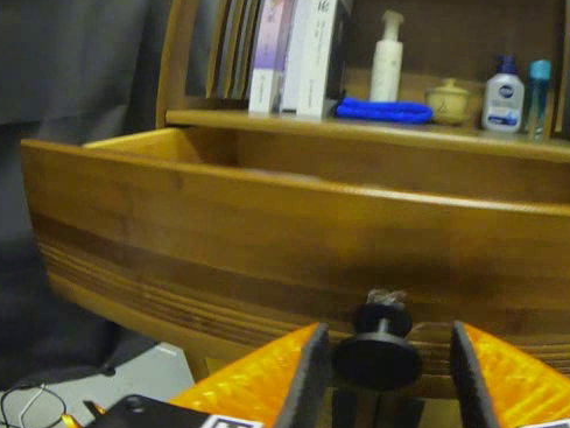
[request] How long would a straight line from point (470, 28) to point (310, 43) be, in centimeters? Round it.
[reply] Roughly 32 cm.
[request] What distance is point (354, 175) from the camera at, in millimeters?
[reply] Maybe 468 mm.
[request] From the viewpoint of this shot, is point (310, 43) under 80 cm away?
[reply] Yes
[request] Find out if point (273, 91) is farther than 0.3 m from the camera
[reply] Yes
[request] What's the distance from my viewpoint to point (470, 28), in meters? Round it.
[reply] It's 0.54 m away.
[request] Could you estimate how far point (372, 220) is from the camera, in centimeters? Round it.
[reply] Point (372, 220) sits about 16 cm away.
